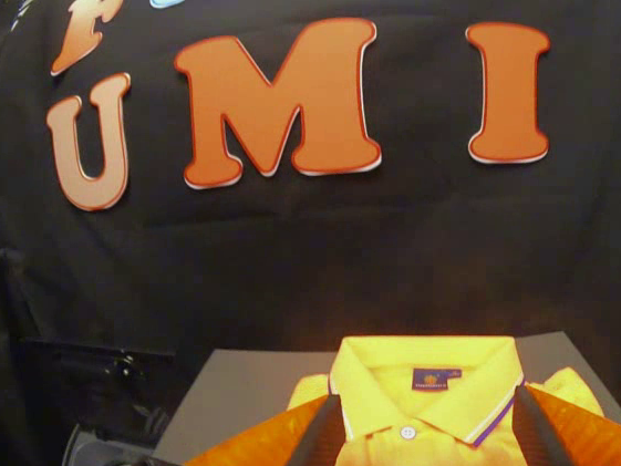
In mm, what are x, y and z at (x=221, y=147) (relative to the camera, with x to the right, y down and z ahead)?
(-173, -178, 648)

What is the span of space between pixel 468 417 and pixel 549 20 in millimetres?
745

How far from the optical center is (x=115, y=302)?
33.04 inches

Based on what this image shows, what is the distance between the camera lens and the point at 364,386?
225 millimetres

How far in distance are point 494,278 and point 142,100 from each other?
83.2cm

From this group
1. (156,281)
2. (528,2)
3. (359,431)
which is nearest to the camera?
(359,431)

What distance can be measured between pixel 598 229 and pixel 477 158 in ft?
1.01

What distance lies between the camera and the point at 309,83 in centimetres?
58.4

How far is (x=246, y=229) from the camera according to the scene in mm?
690

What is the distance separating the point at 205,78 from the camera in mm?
615

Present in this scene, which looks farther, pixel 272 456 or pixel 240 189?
pixel 240 189

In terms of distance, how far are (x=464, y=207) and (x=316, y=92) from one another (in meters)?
0.35

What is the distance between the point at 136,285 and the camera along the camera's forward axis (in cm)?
79.8

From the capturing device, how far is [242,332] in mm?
778

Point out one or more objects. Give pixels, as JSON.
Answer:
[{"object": "dark hinged panel", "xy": [93, 371]}]

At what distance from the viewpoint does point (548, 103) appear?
0.51 metres

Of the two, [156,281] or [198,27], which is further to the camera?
[156,281]

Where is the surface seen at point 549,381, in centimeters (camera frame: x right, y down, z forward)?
(17.5, 13.3, 21.1)
